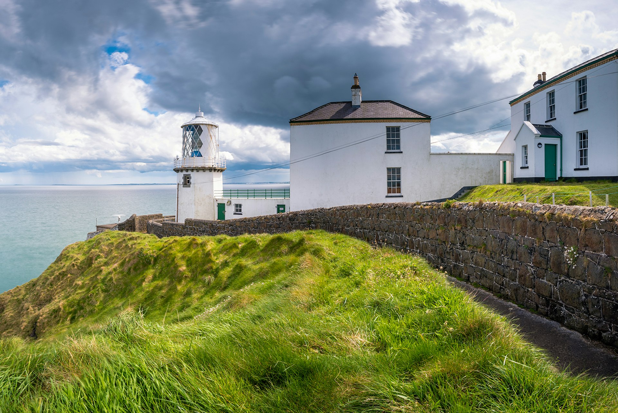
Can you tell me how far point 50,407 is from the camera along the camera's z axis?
8.57 feet

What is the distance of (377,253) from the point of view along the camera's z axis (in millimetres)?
9398

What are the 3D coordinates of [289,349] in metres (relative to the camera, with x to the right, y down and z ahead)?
(-0.20, 1.46, 3.54)

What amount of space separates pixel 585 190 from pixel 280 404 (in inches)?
660

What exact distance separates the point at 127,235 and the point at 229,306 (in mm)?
18249

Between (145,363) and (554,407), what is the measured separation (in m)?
3.29

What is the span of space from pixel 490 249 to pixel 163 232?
945 inches

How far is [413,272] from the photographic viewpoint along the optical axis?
22.1ft

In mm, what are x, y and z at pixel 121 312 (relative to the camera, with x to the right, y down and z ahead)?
(-2807, 1588, 5180)

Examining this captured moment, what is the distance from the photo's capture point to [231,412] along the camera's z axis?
266cm

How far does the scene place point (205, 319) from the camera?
6.14 metres

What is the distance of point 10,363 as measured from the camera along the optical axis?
331 centimetres

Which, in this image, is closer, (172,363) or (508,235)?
(172,363)

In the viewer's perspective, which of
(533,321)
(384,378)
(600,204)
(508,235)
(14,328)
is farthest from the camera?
(14,328)

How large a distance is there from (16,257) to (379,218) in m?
59.1

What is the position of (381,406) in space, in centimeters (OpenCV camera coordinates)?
(56, 154, 267)

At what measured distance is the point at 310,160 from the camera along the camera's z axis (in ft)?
80.1

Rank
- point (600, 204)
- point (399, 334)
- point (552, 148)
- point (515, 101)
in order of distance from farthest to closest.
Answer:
point (515, 101) → point (552, 148) → point (600, 204) → point (399, 334)

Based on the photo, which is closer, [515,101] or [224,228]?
[224,228]

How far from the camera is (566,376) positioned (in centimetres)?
305

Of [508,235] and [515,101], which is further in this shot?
[515,101]

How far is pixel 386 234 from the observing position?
11.5m

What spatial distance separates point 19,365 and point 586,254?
6.83 m
